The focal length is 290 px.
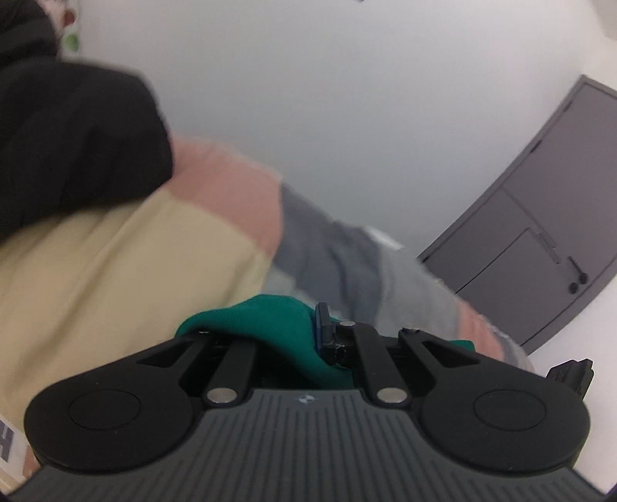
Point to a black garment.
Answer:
(69,154)

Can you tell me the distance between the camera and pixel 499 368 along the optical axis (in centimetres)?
6.2

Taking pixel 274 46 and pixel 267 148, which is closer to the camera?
pixel 274 46

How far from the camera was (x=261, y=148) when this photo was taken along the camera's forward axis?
4.065ft

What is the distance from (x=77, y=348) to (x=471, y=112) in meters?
1.67

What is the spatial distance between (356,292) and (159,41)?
122.4 cm

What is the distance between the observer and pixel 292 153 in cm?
127.8

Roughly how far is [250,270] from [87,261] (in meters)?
0.12

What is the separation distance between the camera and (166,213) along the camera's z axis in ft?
0.63

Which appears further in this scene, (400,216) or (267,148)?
(400,216)

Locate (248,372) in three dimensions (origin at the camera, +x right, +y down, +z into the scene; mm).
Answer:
(-17, 33, 71)

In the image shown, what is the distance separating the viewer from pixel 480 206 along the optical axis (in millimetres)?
1657

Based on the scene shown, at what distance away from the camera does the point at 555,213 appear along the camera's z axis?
114.0 centimetres

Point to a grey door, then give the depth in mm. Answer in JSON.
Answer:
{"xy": [540, 216], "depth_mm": 1233}

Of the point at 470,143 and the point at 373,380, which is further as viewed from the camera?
the point at 470,143

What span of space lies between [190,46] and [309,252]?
1118mm

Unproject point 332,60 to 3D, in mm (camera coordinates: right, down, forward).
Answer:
(86, -778, 1018)

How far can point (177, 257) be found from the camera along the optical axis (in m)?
0.17

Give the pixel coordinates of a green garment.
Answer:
[265, 324]

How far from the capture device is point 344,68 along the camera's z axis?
3.441ft
